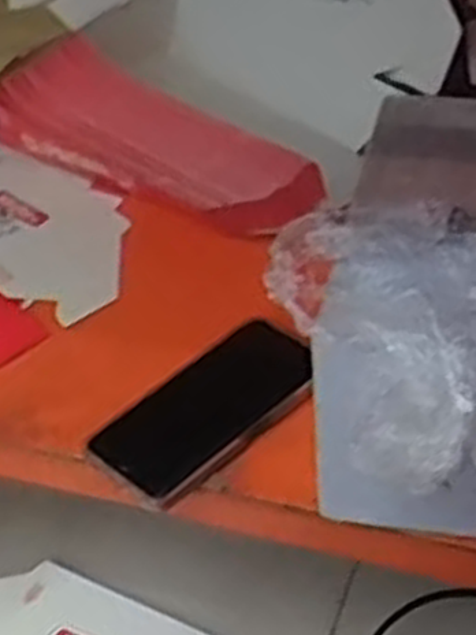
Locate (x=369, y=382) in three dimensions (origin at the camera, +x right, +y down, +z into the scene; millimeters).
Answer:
(68, 33, 557)

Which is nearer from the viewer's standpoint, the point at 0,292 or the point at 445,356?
the point at 445,356

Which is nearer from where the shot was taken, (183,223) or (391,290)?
(391,290)

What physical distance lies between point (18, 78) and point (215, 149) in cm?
20.3

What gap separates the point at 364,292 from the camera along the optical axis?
0.570m

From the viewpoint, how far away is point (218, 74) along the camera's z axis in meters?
0.939

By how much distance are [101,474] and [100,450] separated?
0.015 metres

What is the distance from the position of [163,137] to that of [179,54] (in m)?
0.155

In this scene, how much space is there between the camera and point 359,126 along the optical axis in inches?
34.36

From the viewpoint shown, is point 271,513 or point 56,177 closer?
point 271,513

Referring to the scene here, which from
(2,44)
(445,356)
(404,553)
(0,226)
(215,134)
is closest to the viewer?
(445,356)

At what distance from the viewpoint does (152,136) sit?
0.826 metres

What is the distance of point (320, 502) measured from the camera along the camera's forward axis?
649 millimetres

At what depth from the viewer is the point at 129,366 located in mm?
771

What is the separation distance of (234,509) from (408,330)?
0.200 metres

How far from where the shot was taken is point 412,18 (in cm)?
81.2

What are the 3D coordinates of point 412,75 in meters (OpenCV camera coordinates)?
(0.134, -0.184, 0.850)

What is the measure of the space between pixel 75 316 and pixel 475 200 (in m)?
0.325

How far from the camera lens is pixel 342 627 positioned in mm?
793

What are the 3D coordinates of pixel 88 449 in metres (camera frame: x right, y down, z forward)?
(-0.098, 0.087, 0.719)

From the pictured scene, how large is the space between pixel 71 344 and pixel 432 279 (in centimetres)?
33.4

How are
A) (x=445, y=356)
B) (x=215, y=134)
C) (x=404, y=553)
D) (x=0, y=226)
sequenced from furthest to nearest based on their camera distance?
(x=0, y=226) → (x=215, y=134) → (x=404, y=553) → (x=445, y=356)

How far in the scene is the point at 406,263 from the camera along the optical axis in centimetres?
57.7
